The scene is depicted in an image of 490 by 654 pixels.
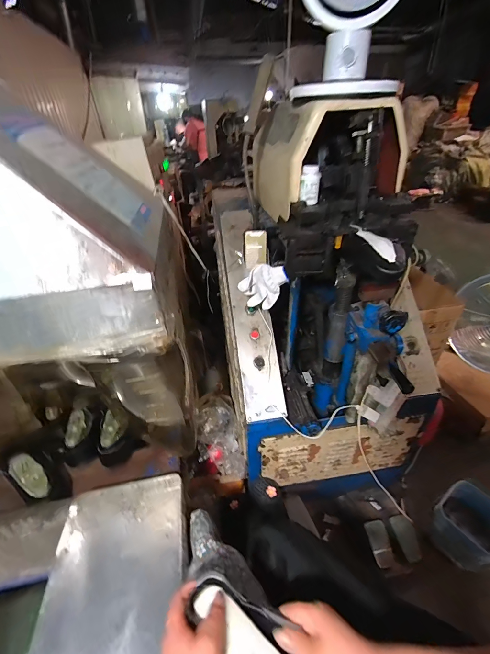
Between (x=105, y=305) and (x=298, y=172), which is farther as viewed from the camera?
(x=298, y=172)

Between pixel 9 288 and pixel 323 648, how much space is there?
66.0cm

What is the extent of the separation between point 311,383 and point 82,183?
2.868ft

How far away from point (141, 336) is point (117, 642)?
1.545 ft

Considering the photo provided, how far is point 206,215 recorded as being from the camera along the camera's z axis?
1.956 m

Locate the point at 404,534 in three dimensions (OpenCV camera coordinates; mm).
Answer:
(601, 782, 1141)

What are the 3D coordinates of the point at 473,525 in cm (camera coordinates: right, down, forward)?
(87.1, 75.6, 115.1)

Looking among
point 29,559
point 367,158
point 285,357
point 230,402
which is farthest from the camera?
point 230,402

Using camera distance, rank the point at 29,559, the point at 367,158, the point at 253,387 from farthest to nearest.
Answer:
the point at 253,387, the point at 367,158, the point at 29,559

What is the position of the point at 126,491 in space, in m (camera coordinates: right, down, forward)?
(-0.248, 0.344, 0.630)

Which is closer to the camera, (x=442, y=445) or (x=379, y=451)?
(x=379, y=451)

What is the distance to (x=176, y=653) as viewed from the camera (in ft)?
1.110

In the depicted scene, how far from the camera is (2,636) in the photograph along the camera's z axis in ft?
1.514

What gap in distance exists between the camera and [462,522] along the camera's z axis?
1159mm

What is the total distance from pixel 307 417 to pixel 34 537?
722 millimetres

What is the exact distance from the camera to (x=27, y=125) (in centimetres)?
55.0

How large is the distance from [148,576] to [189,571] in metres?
0.069

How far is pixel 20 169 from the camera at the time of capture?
449 millimetres

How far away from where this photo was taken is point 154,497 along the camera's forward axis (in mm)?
614

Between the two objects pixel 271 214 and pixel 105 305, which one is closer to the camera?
pixel 105 305

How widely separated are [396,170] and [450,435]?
4.044ft

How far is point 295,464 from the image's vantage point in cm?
106.2

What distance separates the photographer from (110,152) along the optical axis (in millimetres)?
814
